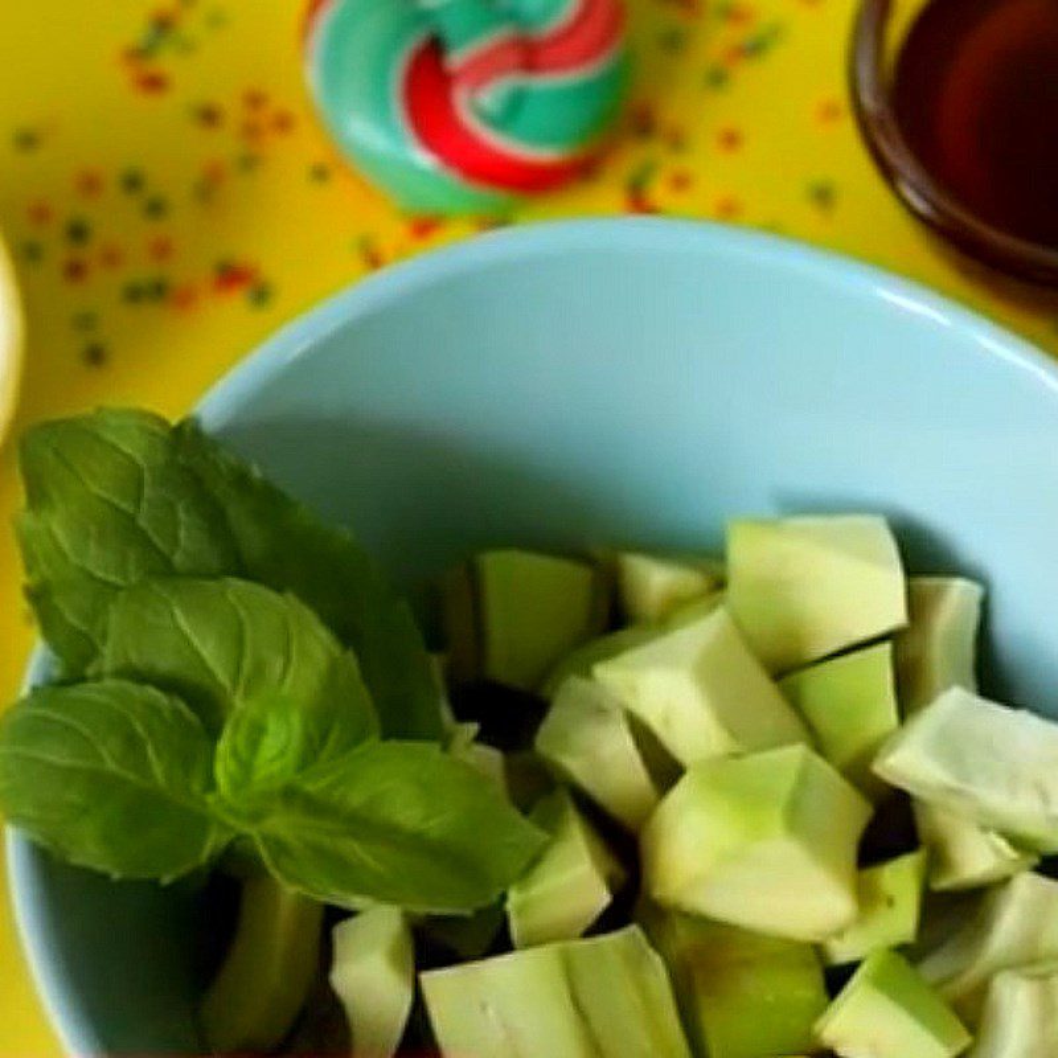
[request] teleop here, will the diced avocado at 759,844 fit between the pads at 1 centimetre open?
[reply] Nope.
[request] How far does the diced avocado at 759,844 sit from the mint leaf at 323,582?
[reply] About 5.3 centimetres.
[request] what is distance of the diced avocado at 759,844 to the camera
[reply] Roughly 36.8 centimetres from the viewpoint.
